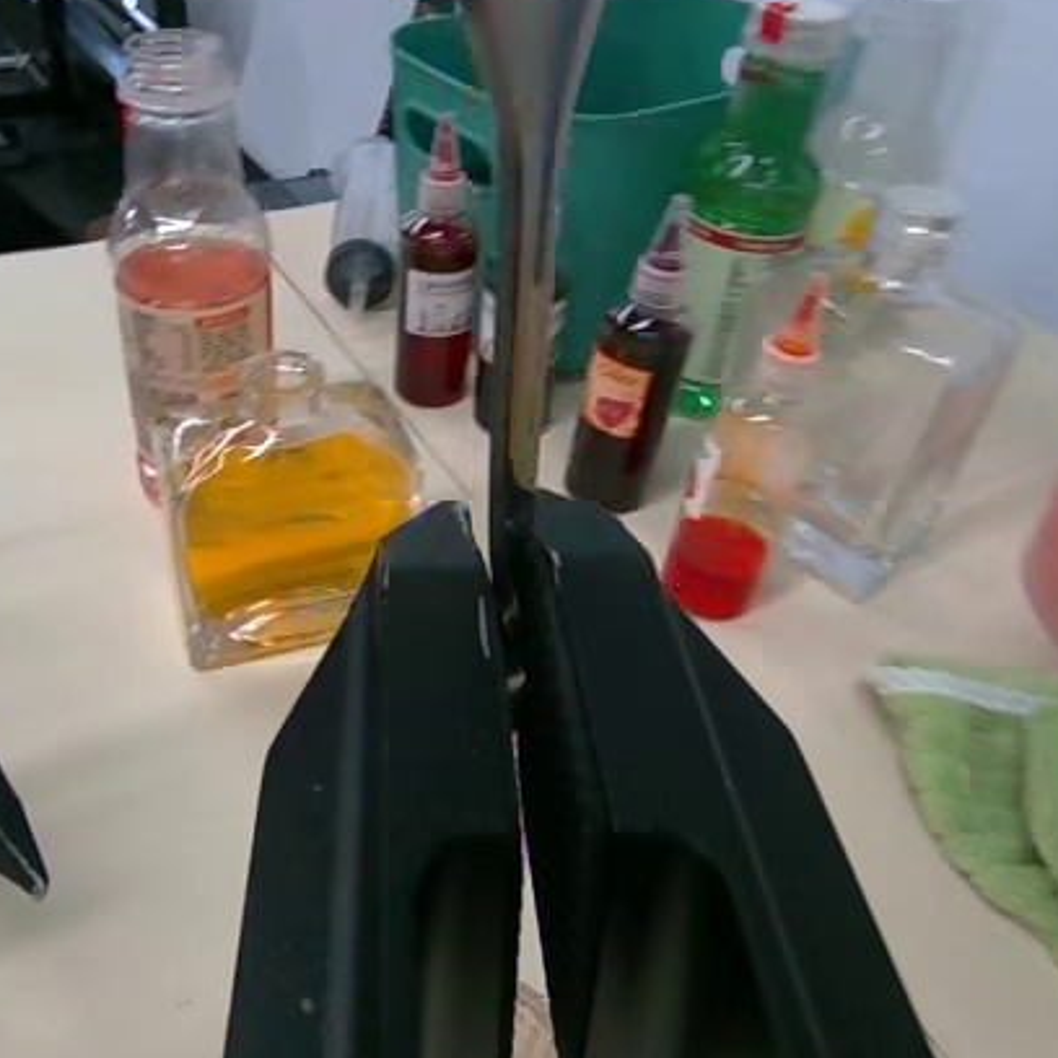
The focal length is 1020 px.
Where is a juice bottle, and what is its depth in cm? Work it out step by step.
Pixel: (190, 232)
Opposite edges: (115, 269), (269, 249)
Apparent span = √((269 − 115)² + (269 − 249)²) = 155 px
Actual span ≈ 5.8 cm
Distance = focal length × actual span ÷ apparent span = 1020 × 5.8 ÷ 155 = 38.2 cm
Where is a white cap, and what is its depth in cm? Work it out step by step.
Pixel: (789, 29)
Opposite edges: (745, 33), (844, 33)
Apparent span = 844 − 745 = 99 px
Actual span ≈ 3.9 cm
Distance = focal length × actual span ÷ apparent span = 1020 × 3.9 ÷ 99 = 40.2 cm
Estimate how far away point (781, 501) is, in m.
0.391
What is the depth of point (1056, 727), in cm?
32.4
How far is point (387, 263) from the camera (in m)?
0.572
